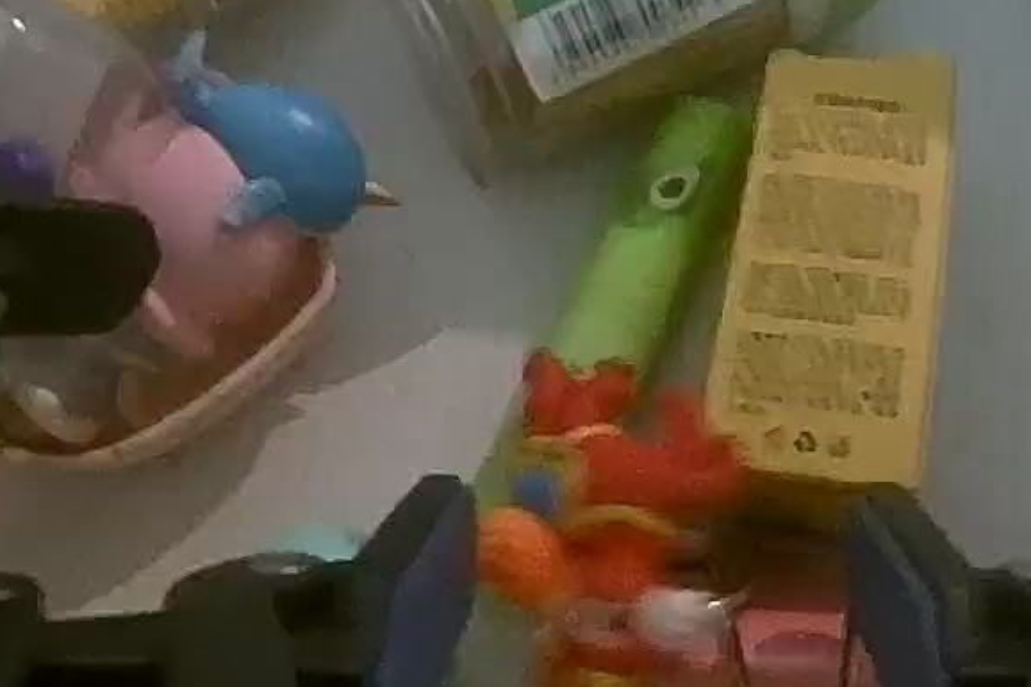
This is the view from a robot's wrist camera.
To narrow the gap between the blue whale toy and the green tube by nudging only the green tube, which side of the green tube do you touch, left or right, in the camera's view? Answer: Right.
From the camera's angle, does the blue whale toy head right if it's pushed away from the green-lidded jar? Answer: No.
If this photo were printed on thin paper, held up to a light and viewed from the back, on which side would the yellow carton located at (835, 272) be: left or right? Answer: Left.
